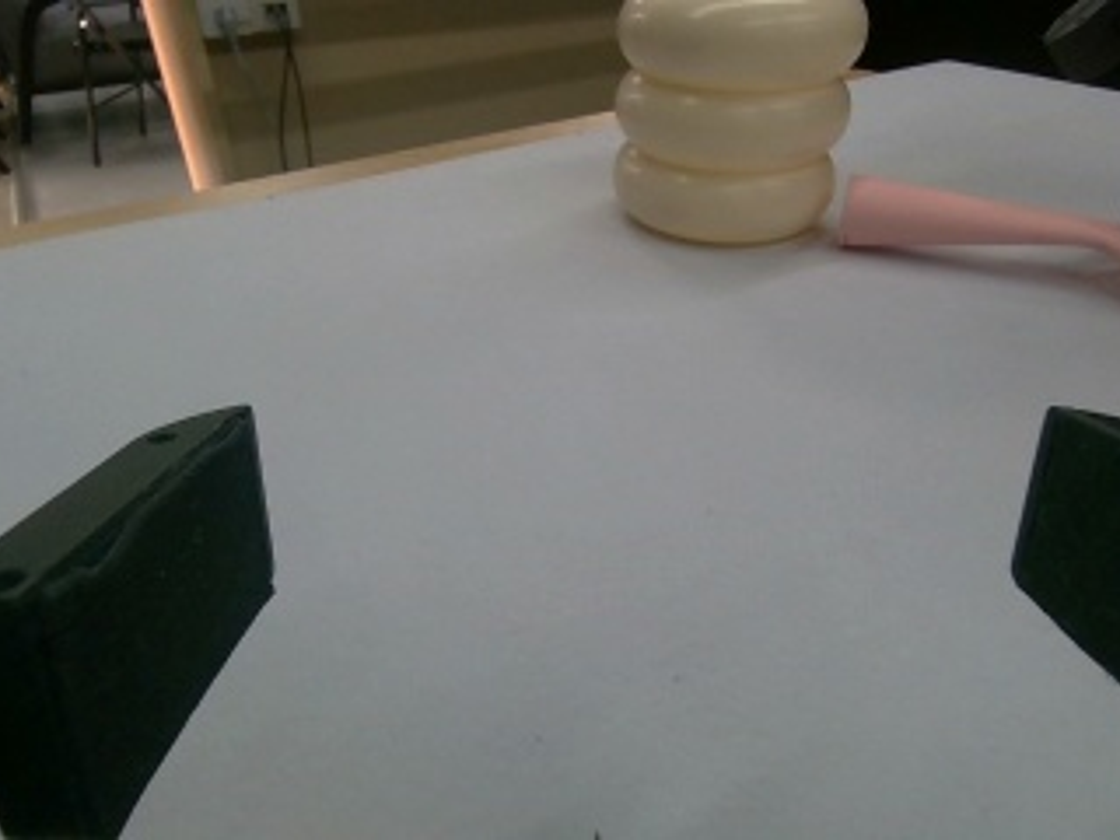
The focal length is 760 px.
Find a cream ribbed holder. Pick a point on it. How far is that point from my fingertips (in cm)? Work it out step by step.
Where the fingertips would meet: pixel (628, 434), depth ~ 11.2 cm
Cream ribbed holder: pixel (733, 96), depth ~ 30.3 cm
Forward = object depth - fingertip depth = 30.3 - 11.2 = 19.1 cm
Right of the fingertips ~ 5.9 cm
Down from the fingertips ~ -13.2 cm
Total distance = sqrt(forward**2 + right**2 + down**2) = sqrt(19.1**2 + 5.9**2 + (-13.2)**2) = 24.0 cm
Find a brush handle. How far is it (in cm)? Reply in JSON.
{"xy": [897, 215], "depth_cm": 31.9}
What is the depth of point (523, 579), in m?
0.183
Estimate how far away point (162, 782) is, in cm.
14.2
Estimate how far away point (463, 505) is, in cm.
20.5
